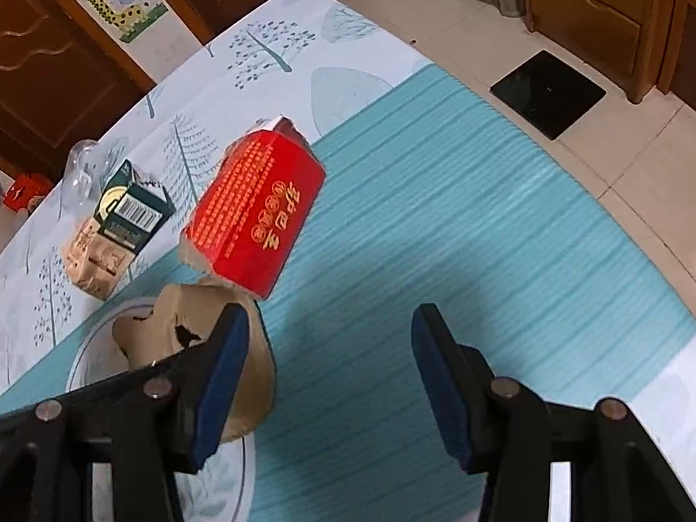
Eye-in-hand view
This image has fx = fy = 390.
> the red carton, width
Give it in meters.
0.056m
> Range to the red carton? Give it in meters.
0.193m
